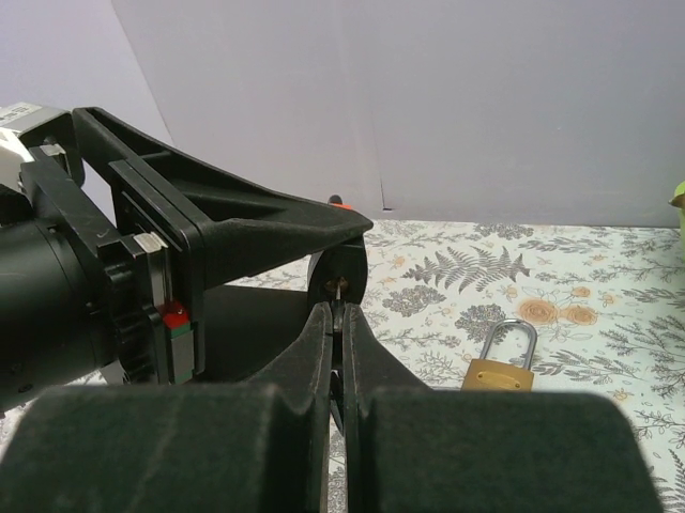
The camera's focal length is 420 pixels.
Which is the more faraway one, point (153, 59) or point (629, 223)? Answer in a sentence.
Out of point (153, 59) and point (629, 223), the one further from the camera is point (153, 59).
Which is the more faraway one, point (444, 30) or point (208, 200)? Answer in a sentence.
Out of point (444, 30) and point (208, 200), the one further from the camera is point (444, 30).
What distance is point (537, 100) from the camera at? Answer in a sentence.
The range from the camera to point (537, 100) is 517 mm.
Please tell me the depth of point (303, 16) as seen from the camera. Answer in a sentence.
Relative to the camera, point (303, 16) sits at a depth of 568 mm.
Based on this photo, what's the distance between point (153, 59) and point (444, 30)? Answer in a sentence.
Point (153, 59) and point (444, 30) sit about 491 mm from each other.
